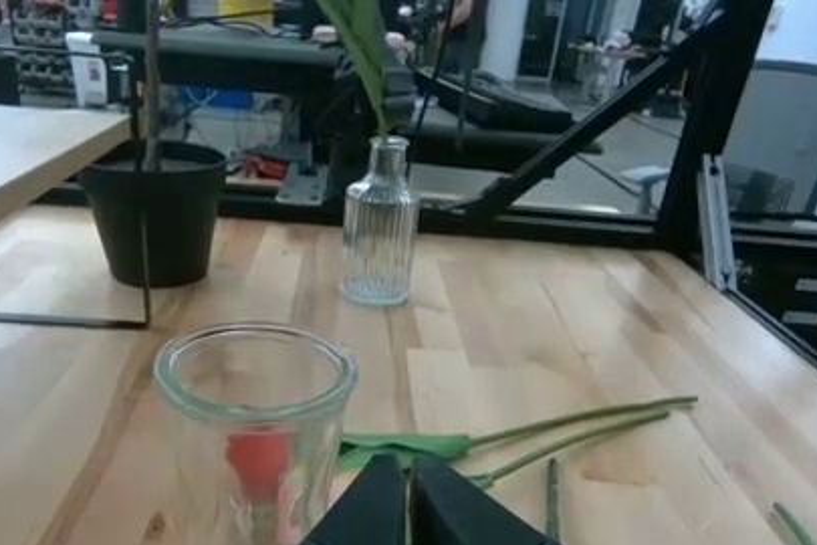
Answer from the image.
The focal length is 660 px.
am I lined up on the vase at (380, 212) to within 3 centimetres Yes.
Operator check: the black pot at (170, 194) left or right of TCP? Left.
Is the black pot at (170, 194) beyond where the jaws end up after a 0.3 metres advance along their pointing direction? Yes.
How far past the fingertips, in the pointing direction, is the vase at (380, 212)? 408 millimetres.
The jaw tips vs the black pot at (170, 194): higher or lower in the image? Lower.
